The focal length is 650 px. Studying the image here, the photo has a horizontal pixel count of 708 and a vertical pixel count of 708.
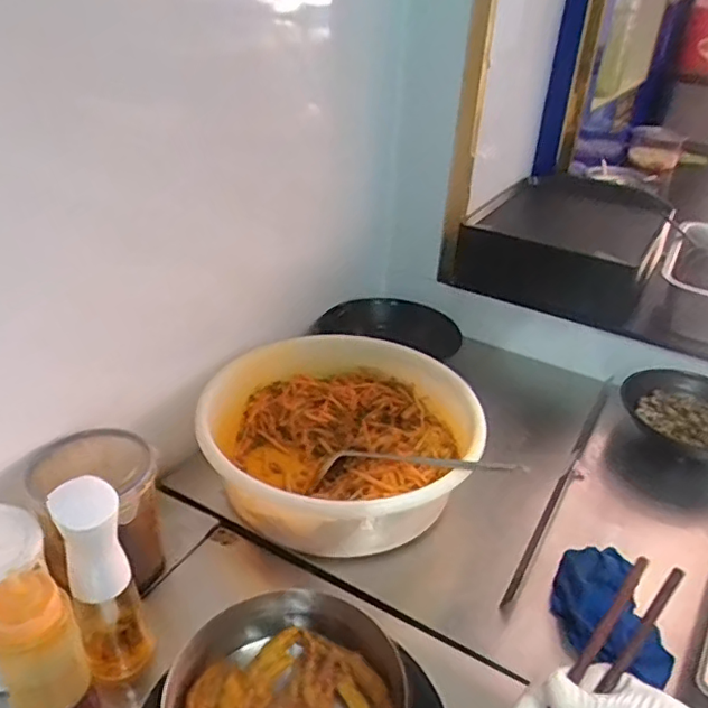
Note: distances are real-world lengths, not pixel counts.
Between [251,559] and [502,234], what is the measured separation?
0.666 m

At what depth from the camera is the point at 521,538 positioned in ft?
2.748

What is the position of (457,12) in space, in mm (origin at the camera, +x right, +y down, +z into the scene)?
(156, -515, 983)

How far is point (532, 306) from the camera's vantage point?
1190mm

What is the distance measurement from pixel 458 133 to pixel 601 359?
0.474 metres

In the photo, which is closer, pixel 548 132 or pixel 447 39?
pixel 447 39

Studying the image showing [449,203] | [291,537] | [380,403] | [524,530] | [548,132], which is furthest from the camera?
[548,132]

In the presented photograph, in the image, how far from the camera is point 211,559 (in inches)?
31.38

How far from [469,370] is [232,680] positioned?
2.259 feet

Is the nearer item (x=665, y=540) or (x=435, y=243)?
(x=665, y=540)

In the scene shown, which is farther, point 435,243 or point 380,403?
point 435,243

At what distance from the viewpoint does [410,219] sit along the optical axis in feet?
4.133

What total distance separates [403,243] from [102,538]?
89.4 cm

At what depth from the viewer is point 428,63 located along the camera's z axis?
3.455 feet

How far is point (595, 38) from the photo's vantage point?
133.8cm

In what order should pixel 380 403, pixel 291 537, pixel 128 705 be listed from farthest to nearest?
1. pixel 380 403
2. pixel 291 537
3. pixel 128 705

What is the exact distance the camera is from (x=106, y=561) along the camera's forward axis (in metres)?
0.573

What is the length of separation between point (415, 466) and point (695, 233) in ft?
2.964

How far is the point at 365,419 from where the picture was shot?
954mm

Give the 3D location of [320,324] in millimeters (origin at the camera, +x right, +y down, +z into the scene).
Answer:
(-58, -52, 1145)

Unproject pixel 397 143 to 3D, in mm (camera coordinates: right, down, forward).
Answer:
(78, -381, 1183)

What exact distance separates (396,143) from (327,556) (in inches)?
29.76

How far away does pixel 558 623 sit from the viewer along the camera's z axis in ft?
2.352
